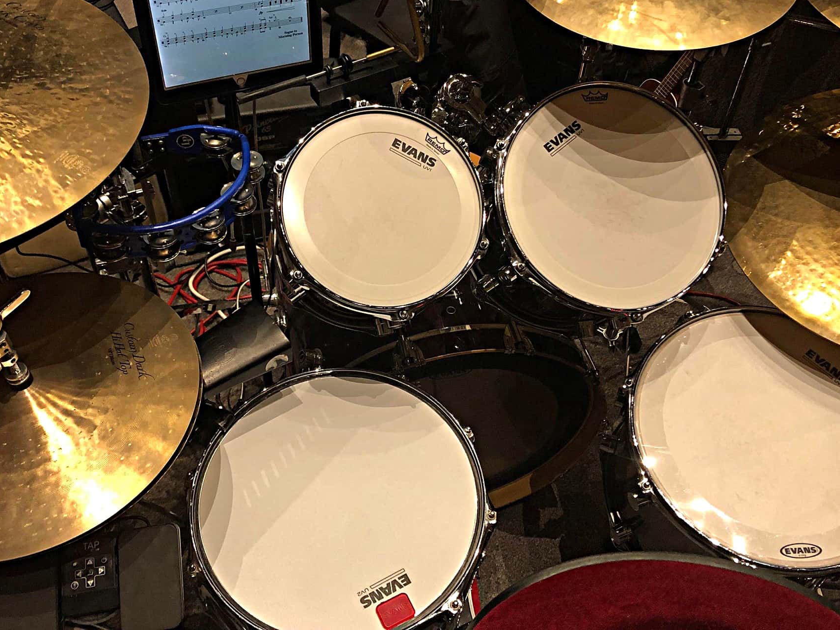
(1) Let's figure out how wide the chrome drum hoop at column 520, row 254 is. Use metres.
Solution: I'd put it at 0.35 metres.
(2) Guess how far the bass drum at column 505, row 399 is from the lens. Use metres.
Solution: Looks like 1.72 metres.
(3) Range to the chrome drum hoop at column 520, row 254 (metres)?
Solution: Roughly 1.64 metres.
